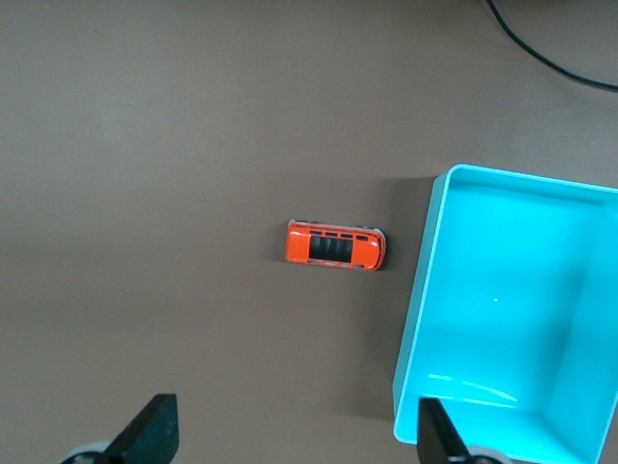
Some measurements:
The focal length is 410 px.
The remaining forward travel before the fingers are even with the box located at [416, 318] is 11 inches.
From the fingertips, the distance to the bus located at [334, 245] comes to 13 inches.
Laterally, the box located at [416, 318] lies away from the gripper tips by 4 inches to the right.
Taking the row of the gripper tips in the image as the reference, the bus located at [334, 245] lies above it.
